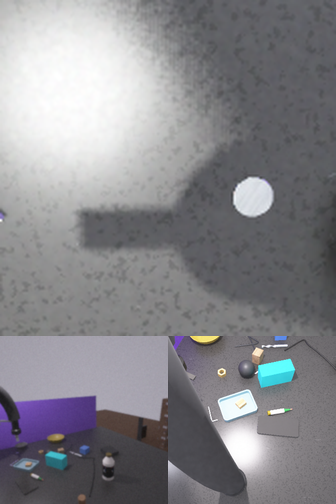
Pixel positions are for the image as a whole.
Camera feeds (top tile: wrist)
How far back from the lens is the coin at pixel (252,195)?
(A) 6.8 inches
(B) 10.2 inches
B
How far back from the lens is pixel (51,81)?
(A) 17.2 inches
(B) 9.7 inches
B
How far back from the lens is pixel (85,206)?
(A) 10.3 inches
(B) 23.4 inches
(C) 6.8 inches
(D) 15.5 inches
A
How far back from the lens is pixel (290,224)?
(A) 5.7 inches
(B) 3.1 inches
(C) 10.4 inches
C
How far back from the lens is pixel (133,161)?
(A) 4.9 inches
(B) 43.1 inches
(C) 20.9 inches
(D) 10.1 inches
D
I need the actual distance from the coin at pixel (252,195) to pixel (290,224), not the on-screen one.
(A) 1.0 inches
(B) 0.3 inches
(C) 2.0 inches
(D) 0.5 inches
A
